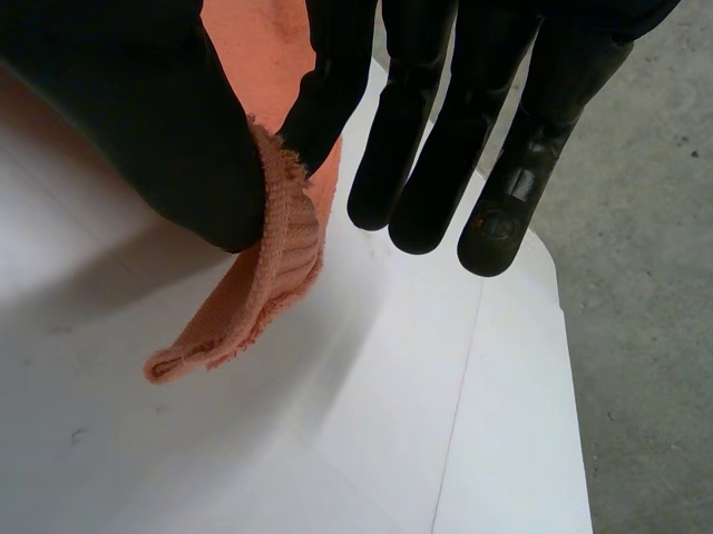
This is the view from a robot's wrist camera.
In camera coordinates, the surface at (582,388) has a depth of 29.2 inches.
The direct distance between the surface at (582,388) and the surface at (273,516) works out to 29.1 inches.
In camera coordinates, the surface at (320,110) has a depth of 5.4 inches.
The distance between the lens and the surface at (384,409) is 8.4 inches.
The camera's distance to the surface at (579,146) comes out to 23.0 inches.
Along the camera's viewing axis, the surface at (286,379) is 7.3 inches out.
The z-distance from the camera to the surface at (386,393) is 8.7 inches.
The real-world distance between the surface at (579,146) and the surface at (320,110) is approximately 22.0 inches.
